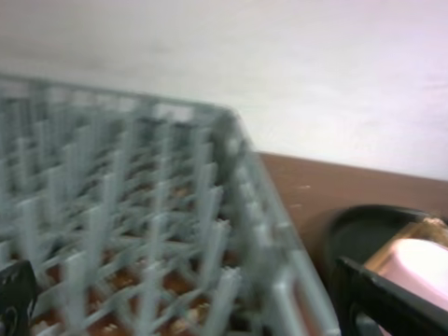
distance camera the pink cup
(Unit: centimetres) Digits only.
28.1
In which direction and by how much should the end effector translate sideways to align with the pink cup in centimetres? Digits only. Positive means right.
23.2
